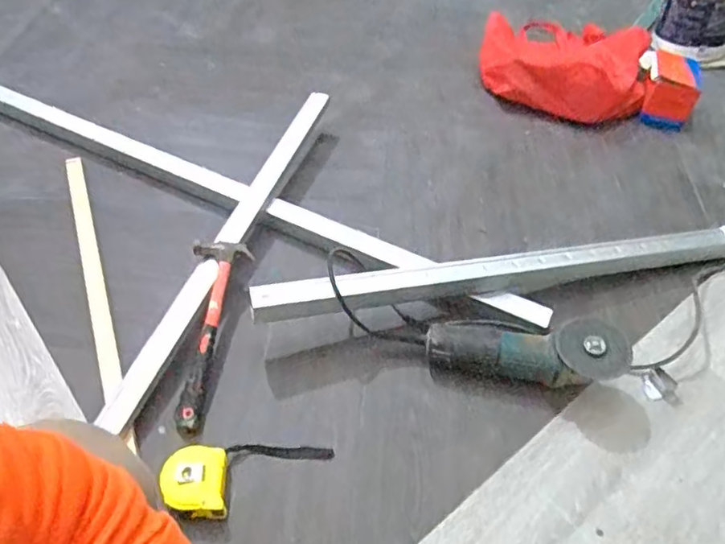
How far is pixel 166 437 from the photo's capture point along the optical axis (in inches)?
30.27

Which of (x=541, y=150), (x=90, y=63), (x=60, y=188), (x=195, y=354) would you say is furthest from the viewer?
(x=90, y=63)

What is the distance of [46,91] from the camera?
1277mm

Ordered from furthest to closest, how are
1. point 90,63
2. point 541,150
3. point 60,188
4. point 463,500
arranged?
point 90,63, point 541,150, point 60,188, point 463,500

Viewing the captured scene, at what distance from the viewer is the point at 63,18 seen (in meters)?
1.36

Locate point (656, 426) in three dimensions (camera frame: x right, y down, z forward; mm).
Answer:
(401, 211, 797)

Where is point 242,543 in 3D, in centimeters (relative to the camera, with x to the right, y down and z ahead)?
(-14.1, 31.9, 68.8)

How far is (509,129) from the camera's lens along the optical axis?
1178 mm

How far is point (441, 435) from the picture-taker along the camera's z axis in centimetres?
78.0

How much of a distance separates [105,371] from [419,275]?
1.493ft

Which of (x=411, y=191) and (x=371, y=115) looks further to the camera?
(x=371, y=115)

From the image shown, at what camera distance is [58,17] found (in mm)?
1355

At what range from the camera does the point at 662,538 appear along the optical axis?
0.69m

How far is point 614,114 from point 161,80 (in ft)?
3.14

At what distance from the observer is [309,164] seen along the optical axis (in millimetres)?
1128

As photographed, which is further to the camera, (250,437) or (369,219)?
(369,219)

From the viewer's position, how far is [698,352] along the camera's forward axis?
877 mm

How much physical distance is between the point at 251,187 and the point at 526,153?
0.53 m

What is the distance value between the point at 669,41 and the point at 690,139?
1.117 feet

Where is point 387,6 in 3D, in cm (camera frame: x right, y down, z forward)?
(6.1, -66.5, 146.4)

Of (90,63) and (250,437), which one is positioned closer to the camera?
(250,437)

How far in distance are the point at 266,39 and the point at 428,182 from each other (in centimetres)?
58.9

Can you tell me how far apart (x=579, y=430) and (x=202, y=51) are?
1.10m
